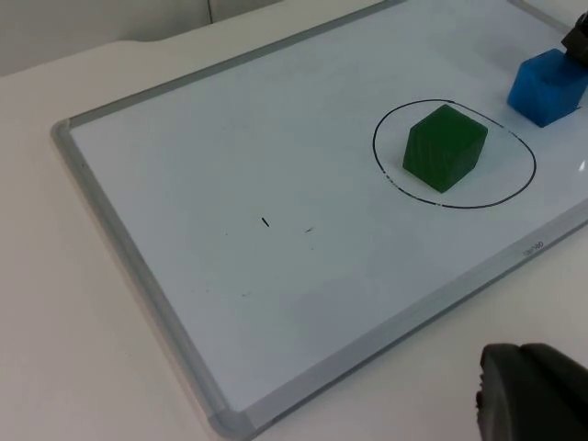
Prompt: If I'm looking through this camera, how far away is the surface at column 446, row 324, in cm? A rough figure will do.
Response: 43

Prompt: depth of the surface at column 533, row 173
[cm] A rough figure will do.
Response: 53

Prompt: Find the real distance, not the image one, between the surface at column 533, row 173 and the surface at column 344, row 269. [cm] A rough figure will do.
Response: 21

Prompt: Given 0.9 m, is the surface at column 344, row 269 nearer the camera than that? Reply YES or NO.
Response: YES

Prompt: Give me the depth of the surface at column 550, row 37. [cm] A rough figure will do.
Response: 68

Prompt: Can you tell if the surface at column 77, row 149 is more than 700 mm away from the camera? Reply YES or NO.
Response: NO

